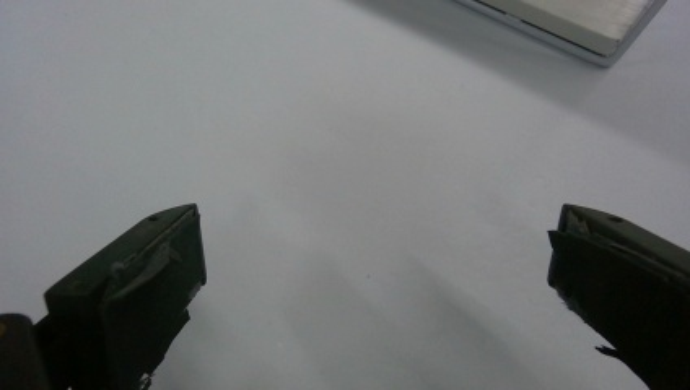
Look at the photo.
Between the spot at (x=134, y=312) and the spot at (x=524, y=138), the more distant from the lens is the spot at (x=524, y=138).
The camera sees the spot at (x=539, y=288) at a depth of 0.134 meters.
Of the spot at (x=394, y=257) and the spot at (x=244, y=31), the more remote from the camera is the spot at (x=244, y=31).
